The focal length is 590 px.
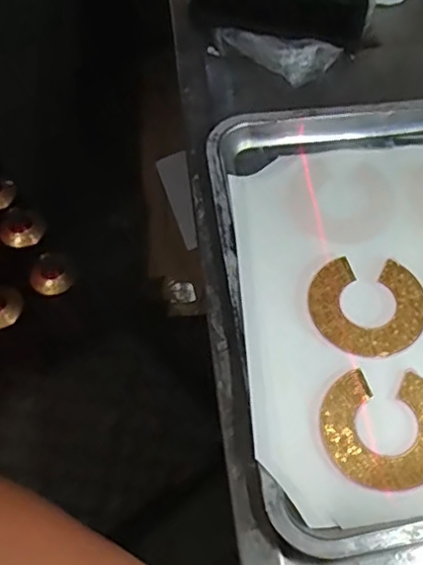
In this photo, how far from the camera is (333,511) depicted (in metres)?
0.332

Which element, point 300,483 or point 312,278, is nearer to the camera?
point 300,483

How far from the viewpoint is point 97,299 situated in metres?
1.028

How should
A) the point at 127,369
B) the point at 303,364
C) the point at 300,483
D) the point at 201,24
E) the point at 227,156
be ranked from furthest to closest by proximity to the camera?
the point at 127,369 → the point at 201,24 → the point at 227,156 → the point at 303,364 → the point at 300,483

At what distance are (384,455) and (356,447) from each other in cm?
1.9

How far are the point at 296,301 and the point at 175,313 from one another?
766 mm

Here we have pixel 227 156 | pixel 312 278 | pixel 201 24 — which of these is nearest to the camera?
pixel 312 278

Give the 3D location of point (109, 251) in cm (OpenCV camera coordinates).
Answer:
(-19.1, -5.5, 118.0)

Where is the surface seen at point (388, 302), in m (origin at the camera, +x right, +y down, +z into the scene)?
(0.128, 0.014, 0.415)

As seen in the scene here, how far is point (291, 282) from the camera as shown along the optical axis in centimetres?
42.0

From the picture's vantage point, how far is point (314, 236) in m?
0.445

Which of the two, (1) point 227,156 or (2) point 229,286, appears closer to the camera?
(2) point 229,286

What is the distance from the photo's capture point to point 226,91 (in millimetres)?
557

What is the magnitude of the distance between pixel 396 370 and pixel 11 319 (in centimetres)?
71.3

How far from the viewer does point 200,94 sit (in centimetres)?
55.9

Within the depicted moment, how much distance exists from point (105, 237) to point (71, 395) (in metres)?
0.307

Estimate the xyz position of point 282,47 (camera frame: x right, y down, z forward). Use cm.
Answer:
(6.7, -21.6, 56.6)

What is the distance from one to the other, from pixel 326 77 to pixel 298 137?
0.090 metres

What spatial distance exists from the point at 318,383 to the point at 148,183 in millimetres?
927

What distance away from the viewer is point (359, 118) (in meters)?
0.500

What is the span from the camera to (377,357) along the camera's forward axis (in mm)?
392

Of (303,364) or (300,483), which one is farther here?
(303,364)

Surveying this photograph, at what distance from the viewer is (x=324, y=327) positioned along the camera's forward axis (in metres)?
0.406
